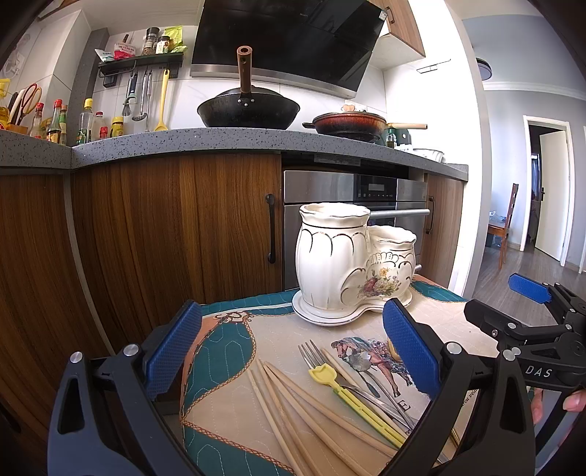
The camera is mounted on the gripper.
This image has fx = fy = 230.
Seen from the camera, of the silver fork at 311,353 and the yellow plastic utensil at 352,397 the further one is the silver fork.
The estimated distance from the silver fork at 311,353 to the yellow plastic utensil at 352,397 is 3.1 inches.
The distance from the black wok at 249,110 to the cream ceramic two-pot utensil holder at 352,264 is 21.9 inches.
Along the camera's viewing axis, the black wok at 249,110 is 22.6 inches out.
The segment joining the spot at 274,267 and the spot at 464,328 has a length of 16.2 inches.
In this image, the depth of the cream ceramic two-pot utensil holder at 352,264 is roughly 9.5 inches.
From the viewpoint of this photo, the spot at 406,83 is 41.2 inches away.
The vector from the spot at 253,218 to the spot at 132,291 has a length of 12.3 inches.
